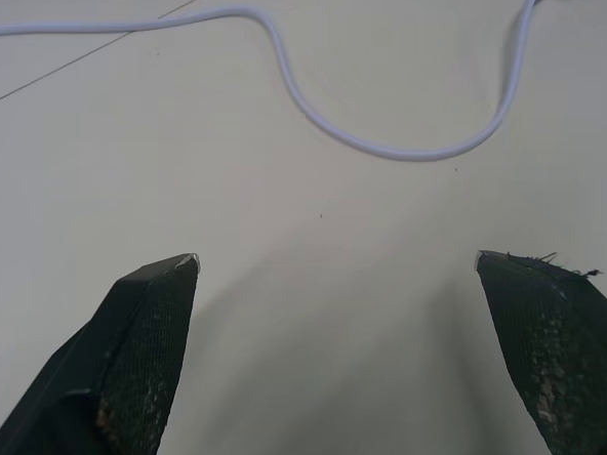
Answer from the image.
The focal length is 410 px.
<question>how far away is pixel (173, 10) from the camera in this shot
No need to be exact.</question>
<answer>roughly 10 inches</answer>
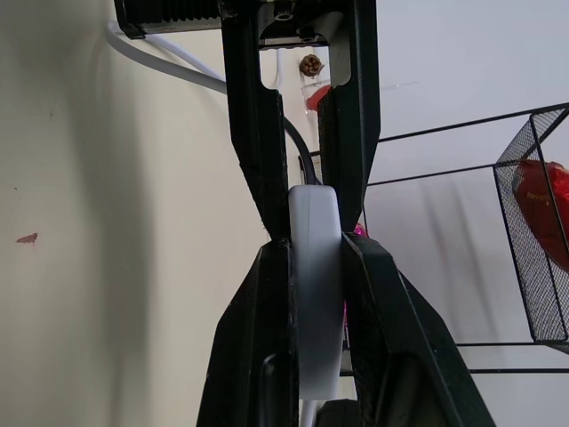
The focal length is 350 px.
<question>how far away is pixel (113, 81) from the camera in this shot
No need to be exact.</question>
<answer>roughly 6 inches</answer>
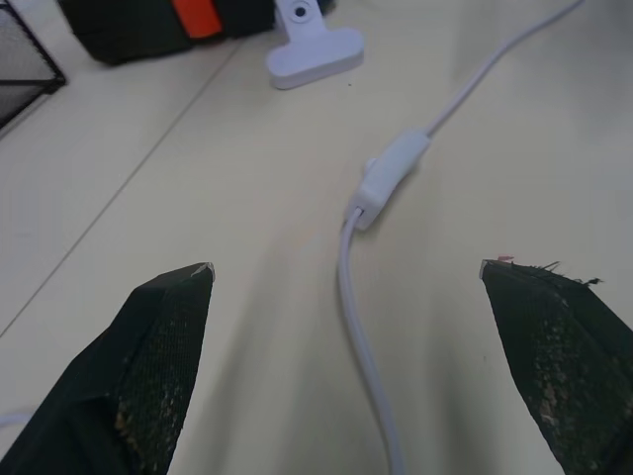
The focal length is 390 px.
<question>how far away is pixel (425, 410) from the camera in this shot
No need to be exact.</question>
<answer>roughly 5 inches</answer>
